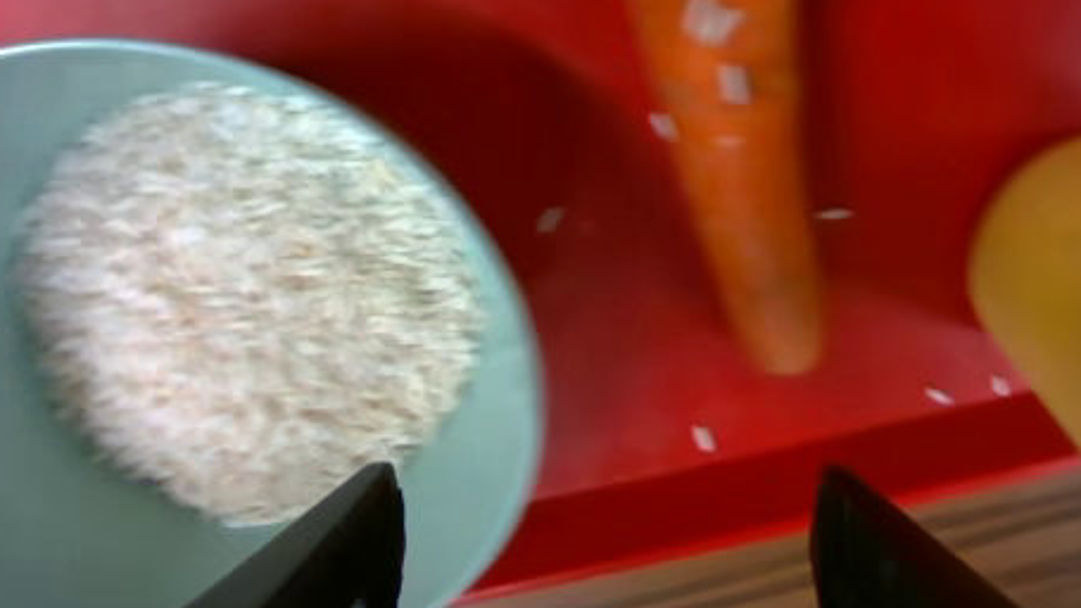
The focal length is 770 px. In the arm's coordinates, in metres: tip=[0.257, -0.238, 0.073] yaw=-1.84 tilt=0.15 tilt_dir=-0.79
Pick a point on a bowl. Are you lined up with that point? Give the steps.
Bowl: at (34, 537)
Where the gripper would land: (583, 266)
Offset right in the picture ≈ -0.109 m
Offset up in the picture ≈ -0.042 m
Picture right, in the arm's axes = (cos(yaw), sin(yaw)) = (cos(-1.84), sin(-1.84)) = (-0.266, -0.964)
Picture up, in the arm's axes = (-sin(yaw), cos(yaw)) = (0.964, -0.266)
Move = offset right × picture right + offset up × picture up = -0.109 × (-0.266, -0.964) + (-0.042) × (0.964, -0.266) = (-0.011, 0.116) m
New position = tip + move = (0.257, -0.238) + (-0.011, 0.116) = (0.246, -0.122) m
Distance to move = √((-0.011)² + 0.116²) = 0.117 m
Lined up (within 0.02 m)? 0.117 ≥ 0.02, so no
